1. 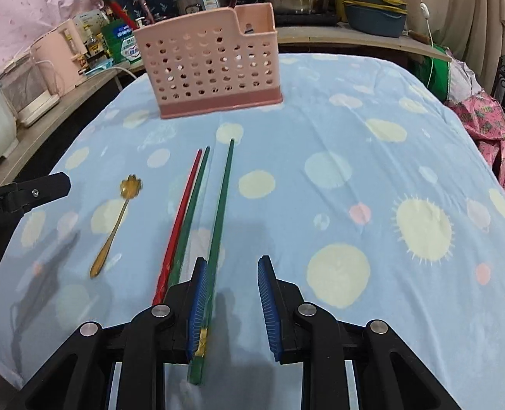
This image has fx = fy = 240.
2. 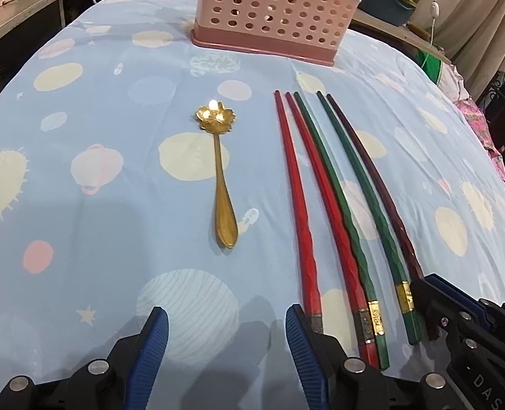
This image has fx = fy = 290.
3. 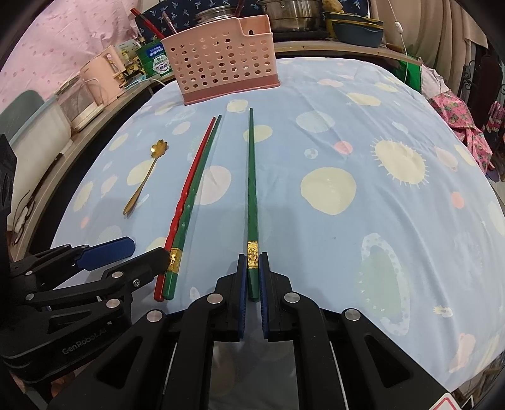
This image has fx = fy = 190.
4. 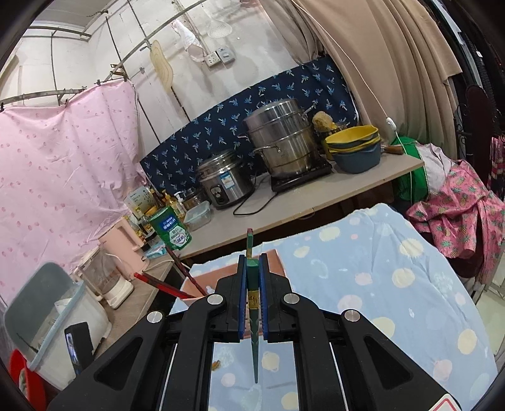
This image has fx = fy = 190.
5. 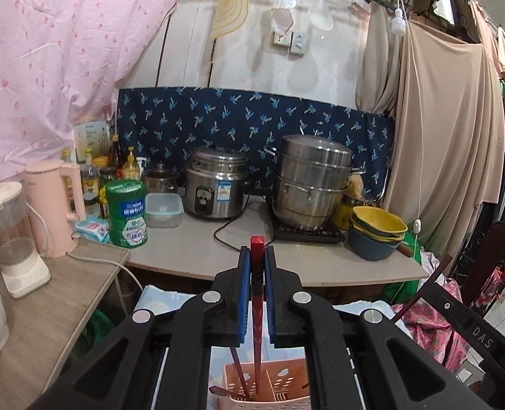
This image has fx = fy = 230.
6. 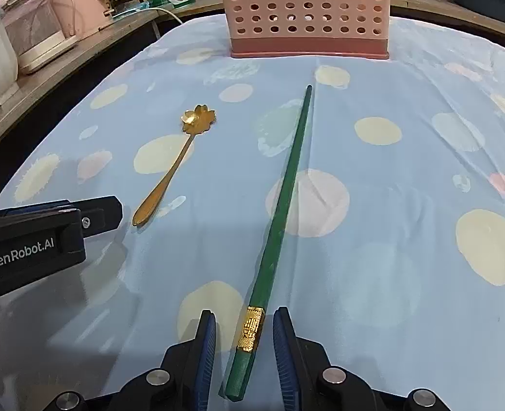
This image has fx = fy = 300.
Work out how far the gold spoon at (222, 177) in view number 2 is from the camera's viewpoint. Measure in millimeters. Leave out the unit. 177
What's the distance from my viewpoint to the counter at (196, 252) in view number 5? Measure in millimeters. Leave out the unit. 674
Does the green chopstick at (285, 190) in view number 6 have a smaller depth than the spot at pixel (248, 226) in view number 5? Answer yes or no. Yes
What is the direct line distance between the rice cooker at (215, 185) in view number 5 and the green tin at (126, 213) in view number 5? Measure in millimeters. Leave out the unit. 339
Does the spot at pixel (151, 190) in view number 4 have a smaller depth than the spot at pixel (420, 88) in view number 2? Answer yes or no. No
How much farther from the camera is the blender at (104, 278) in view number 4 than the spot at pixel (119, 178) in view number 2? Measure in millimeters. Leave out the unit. 517
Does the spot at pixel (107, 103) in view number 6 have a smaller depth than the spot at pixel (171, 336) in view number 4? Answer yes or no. No
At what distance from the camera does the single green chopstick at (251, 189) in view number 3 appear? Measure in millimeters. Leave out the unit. 161
